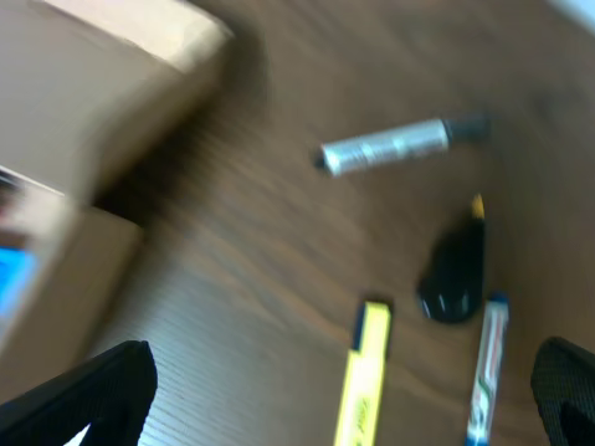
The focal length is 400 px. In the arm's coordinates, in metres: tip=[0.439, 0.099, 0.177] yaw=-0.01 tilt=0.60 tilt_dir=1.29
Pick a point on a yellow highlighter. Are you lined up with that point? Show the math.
Yellow highlighter: at (360, 399)
Where the gripper would land, going straight down: (290, 312)
Gap right in the image ≈ 0.048 m
Gap up in the image ≈ -0.057 m
Image right, in the arm's axes = (cos(yaw), sin(yaw)) = (cos(-0.01), sin(-0.01)) = (1.000, -0.010)
Image up, in the arm's axes = (-sin(yaw), cos(yaw)) = (0.010, 1.000)
Move = gap right × image right + gap up × image up = 0.048 × (1.000, -0.010) + (-0.057) × (0.010, 1.000) = (0.047, -0.057) m
Target = tip + move = (0.439, 0.099) + (0.047, -0.057) = (0.486, 0.042) m
Length of the move = √(0.047² + (-0.057)²) = 0.074 m
Lined up (within 0.02 m)? 0.074 ≥ 0.02, so no
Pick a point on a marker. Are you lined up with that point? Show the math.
Marker: at (496, 312)
Where the gripper would land, going straight down: (290, 312)
Gap right in the image ≈ 0.146 m
Gap up in the image ≈ 0.000 m
Image right, in the arm's axes = (cos(yaw), sin(yaw)) = (cos(-0.01), sin(-0.01)) = (1.000, -0.010)
Image up, in the arm's axes = (-sin(yaw), cos(yaw)) = (0.010, 1.000)
Move = gap right × image right + gap up × image up = 0.146 × (1.000, -0.010) + 0.000 × (0.010, 1.000) = (0.146, -0.001) m
Target = tip + move = (0.439, 0.099) + (0.146, -0.001) = (0.585, 0.098) m
Length of the move = √(0.146² + (-0.001)²) = 0.146 m
Lined up (within 0.02 m)? 0.146 ≥ 0.02, so no
